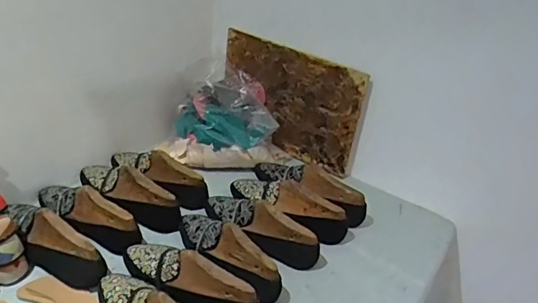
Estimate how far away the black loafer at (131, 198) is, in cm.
92.1
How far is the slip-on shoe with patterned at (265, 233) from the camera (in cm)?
87.9
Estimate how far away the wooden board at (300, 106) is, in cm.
111.2
